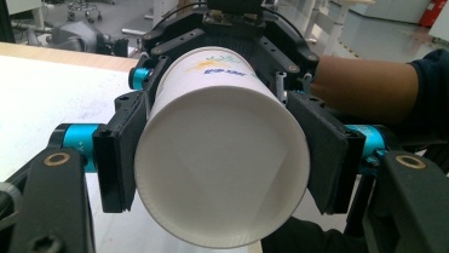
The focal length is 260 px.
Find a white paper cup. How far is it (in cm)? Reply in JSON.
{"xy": [223, 159], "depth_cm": 8.1}
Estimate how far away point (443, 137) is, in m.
0.347
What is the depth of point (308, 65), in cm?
17.9
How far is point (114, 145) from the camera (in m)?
0.075
